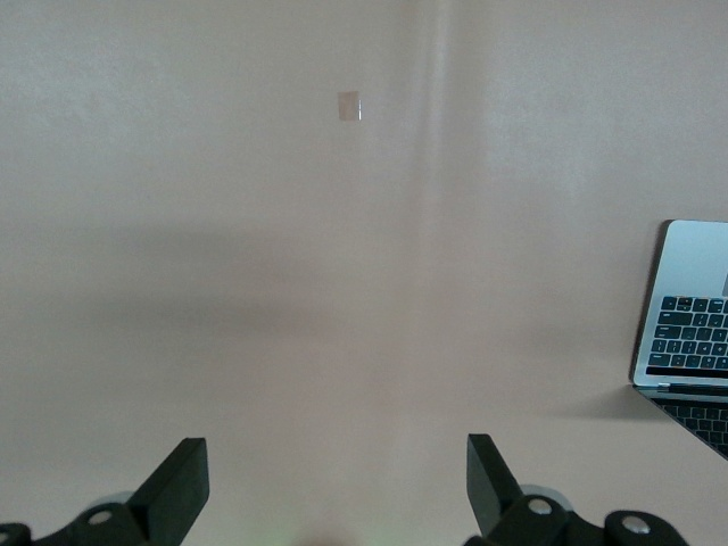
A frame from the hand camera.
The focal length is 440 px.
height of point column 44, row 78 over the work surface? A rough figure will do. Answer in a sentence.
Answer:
Relative to the work surface, the height of point column 44, row 78 is 0 centimeters.
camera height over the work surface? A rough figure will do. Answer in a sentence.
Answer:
The camera is 51 centimeters above the work surface.
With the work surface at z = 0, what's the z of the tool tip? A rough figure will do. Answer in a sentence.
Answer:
The fingertips are 37 centimeters off the work surface.
